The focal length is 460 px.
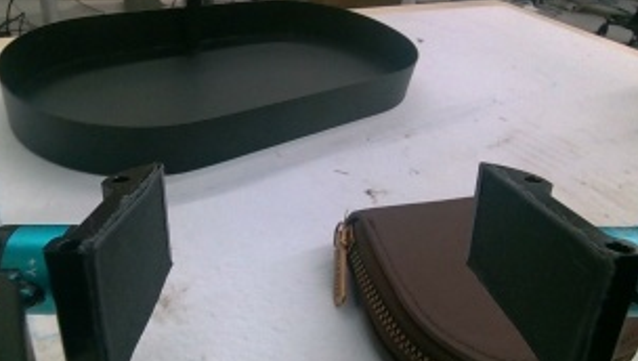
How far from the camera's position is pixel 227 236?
20.1cm

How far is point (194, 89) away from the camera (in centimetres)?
30.4

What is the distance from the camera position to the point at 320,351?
16.3 centimetres

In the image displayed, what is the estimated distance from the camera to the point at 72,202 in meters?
0.20

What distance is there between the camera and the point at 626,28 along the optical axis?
3480 mm

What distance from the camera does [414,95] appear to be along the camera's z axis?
0.37 m

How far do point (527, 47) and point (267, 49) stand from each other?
34.4 centimetres

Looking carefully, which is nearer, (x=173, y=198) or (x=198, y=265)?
(x=198, y=265)

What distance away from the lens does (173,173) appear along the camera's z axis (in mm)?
228

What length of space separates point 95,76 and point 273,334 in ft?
0.73

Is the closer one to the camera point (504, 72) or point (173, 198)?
point (173, 198)

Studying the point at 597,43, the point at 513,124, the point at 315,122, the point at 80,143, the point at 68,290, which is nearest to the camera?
the point at 68,290

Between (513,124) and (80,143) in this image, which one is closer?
(80,143)

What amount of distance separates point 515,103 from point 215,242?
305 millimetres

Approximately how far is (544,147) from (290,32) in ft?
0.74

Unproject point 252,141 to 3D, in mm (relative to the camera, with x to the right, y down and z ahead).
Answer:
(-37, -22, 253)

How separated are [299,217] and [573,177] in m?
0.19

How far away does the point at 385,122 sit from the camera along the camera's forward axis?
0.32m

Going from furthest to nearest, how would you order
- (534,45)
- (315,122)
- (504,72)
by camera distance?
(534,45) > (504,72) > (315,122)

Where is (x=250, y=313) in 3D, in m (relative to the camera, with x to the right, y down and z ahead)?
(-0.026, 0.051, 0.170)

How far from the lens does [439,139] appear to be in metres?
0.31

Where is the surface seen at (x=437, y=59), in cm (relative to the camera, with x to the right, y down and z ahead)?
(11.5, -11.8, 45.8)

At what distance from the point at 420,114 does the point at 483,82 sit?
0.12 metres
